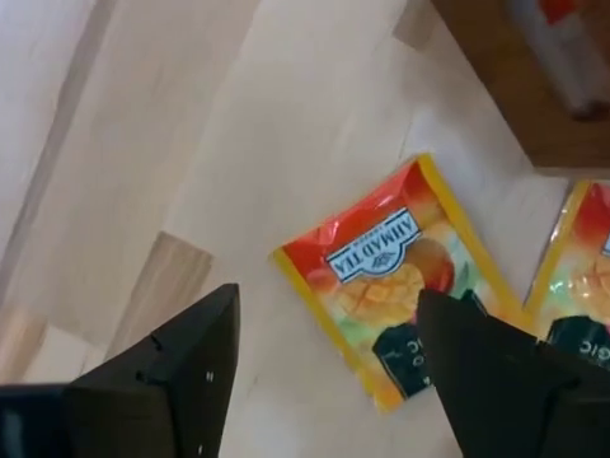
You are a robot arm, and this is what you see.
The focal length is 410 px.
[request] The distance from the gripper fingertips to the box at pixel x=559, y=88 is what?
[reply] Approximately 8.4 centimeters.
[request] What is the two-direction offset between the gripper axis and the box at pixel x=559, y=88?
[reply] 6.1 centimeters to the right, then 5.4 centimeters up.
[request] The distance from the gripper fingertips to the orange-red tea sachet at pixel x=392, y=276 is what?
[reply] Approximately 4.6 centimeters.
